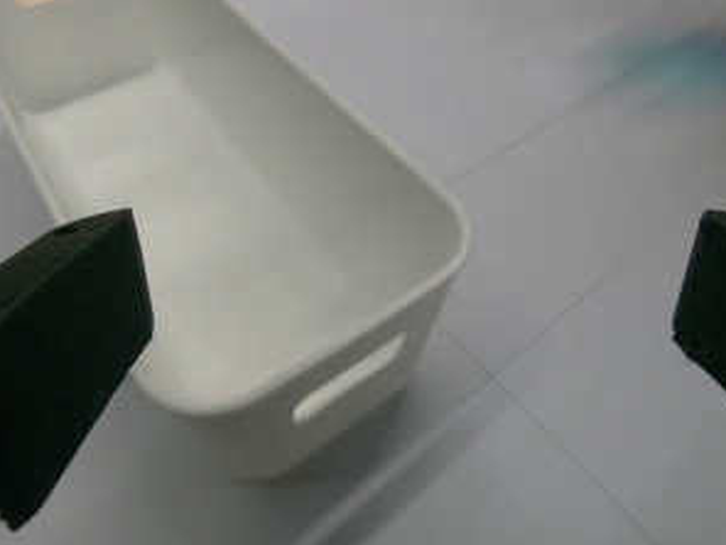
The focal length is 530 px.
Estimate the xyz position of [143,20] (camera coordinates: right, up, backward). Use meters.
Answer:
(-0.124, 0.143, -0.304)

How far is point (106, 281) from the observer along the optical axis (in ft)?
0.261

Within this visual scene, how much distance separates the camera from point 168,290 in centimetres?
24.5

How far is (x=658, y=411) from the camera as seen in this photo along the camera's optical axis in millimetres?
221

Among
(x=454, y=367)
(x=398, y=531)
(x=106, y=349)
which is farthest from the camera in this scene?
(x=454, y=367)

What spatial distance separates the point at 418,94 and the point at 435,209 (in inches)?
7.60

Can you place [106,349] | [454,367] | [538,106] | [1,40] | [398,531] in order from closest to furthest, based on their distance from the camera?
[106,349]
[398,531]
[454,367]
[1,40]
[538,106]

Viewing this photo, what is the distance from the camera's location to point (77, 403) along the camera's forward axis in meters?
0.073

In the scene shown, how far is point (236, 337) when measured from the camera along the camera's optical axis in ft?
0.766

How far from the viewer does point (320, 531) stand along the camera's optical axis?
0.192 metres

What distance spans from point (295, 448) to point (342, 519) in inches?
1.54

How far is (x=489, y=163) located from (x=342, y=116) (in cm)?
14.1

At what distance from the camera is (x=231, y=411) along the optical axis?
12.1cm

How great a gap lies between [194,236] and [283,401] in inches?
5.98

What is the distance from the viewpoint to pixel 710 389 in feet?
0.745

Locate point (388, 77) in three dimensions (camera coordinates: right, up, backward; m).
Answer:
(0.017, 0.125, -0.341)

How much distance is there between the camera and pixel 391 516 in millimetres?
195

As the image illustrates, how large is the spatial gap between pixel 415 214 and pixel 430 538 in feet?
0.383

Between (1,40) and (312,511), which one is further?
(1,40)

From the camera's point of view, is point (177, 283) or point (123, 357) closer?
point (123, 357)

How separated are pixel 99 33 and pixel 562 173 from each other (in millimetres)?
269

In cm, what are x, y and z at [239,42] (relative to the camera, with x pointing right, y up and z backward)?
(-5.2, 9.6, -22.4)

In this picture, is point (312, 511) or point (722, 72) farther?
point (722, 72)
